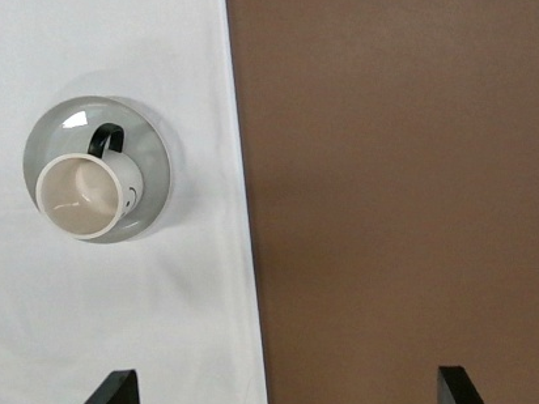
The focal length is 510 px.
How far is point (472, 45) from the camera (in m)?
0.598
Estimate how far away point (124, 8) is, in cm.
59.9
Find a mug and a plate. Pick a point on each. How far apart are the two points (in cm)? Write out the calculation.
Mug: pixel (85, 191), depth ≈ 58.0 cm
Plate: pixel (64, 131), depth ≈ 62.0 cm
Difference across the image ≈ 8.7 cm
Depth difference = 62.0 − 58.0 = 4.0 cm
Total distance = √(difference across the image² + depth difference²) = √(8.7² + 4.0²) = 9.6 cm
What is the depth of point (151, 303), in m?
0.666
